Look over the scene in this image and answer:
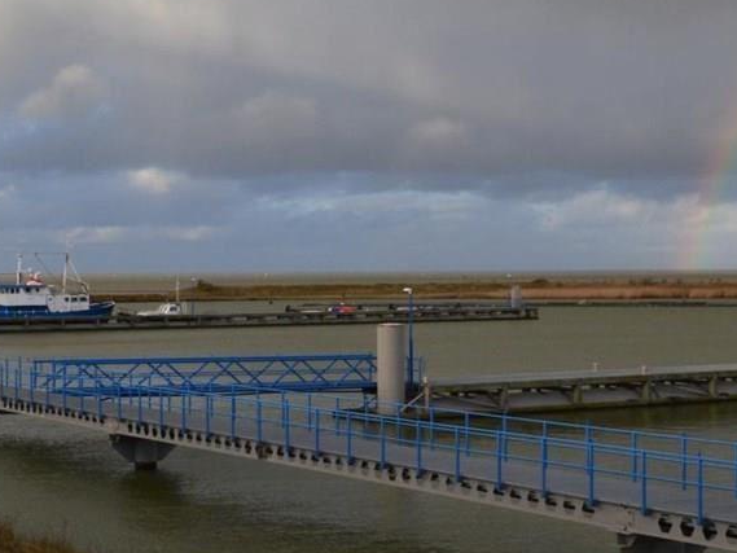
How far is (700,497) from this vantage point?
18824 millimetres

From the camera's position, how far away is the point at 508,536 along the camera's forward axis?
945 inches

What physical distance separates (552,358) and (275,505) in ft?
139

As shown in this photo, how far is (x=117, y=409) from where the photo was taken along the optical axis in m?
32.7

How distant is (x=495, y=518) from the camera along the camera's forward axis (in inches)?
1019

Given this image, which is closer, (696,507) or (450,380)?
(696,507)

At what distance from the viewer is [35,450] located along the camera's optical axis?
3640 centimetres

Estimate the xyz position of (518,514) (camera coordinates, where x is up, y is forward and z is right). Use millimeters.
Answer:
(-4714, 26225, 2972)

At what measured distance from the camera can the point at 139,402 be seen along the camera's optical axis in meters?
37.2

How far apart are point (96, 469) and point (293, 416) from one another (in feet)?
18.5

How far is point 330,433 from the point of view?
90.6 ft

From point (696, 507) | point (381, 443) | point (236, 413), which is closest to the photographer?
point (696, 507)

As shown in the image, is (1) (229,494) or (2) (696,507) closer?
(2) (696,507)

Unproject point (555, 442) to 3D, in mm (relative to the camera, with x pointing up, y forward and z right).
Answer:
(-2994, 23905, 3365)

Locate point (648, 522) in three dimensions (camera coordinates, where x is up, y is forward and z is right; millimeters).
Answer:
(-3620, 19478, 4113)

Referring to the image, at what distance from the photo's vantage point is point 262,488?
29943 millimetres

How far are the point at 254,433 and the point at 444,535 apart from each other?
20.7 ft

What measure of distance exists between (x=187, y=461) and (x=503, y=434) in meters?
12.5

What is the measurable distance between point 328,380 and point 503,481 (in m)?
24.9

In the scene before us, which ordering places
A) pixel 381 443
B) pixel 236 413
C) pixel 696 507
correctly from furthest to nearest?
pixel 236 413
pixel 381 443
pixel 696 507

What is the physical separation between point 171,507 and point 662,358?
147ft

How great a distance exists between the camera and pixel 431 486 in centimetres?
2310

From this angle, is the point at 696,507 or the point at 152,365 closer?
the point at 696,507
